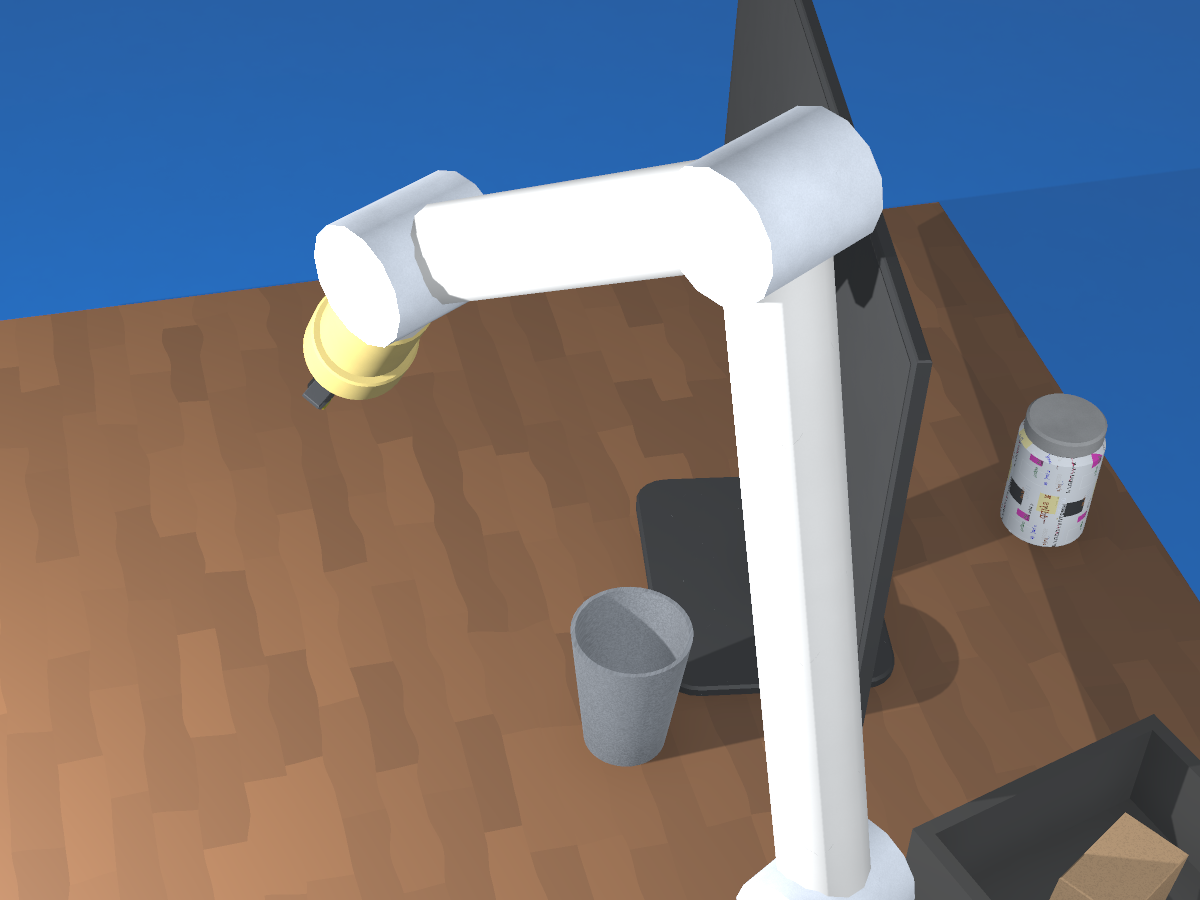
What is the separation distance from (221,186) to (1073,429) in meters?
2.165

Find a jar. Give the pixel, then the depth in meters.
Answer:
(1054,470), 1.549 meters

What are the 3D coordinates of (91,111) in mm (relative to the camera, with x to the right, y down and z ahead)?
(-875, -583, 3582)

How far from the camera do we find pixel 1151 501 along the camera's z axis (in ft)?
9.692

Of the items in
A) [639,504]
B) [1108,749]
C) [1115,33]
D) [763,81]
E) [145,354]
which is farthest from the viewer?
[1115,33]

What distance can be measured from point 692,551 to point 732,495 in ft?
0.235

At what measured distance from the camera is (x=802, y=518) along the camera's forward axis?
0.999 m

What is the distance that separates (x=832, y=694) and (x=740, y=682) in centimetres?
42.1

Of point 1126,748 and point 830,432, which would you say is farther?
point 1126,748

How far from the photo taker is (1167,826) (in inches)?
54.97

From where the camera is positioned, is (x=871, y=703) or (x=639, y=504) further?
(x=639, y=504)

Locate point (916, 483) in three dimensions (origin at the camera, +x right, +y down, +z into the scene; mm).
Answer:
(252, 27, 1657)

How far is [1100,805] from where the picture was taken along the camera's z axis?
140.7 centimetres

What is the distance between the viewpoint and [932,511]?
163.4cm

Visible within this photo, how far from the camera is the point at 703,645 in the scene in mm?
1505

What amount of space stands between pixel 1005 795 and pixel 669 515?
0.382m

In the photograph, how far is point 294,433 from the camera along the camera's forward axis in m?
1.672

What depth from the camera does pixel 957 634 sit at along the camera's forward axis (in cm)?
153.6
